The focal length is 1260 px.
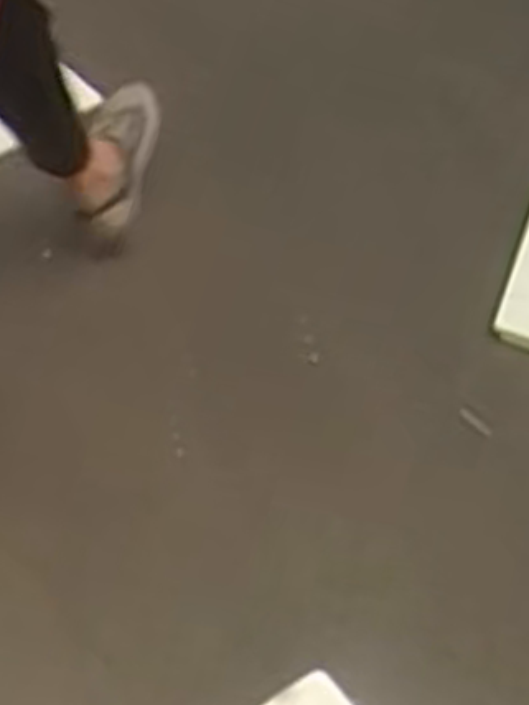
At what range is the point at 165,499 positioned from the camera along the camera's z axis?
1.45 m

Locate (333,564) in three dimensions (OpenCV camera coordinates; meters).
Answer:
(0.077, 0.237, 1.399)

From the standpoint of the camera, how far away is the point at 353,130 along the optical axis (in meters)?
1.84

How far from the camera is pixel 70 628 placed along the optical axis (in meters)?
1.33

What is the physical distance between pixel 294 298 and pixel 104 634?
1.675ft

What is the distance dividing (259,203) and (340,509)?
1.872 feet

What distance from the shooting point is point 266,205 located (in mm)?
1848

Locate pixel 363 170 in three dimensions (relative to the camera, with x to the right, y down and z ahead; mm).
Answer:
(141, -254, 1831)

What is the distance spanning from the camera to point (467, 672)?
1.30 meters

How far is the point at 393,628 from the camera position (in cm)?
134.0

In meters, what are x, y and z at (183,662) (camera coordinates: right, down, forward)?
(-0.086, 0.327, 1.311)

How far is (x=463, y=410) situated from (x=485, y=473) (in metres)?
0.09

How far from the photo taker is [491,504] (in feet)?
4.69

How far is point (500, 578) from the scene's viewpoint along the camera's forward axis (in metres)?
1.37

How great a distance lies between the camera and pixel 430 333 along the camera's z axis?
1.55m
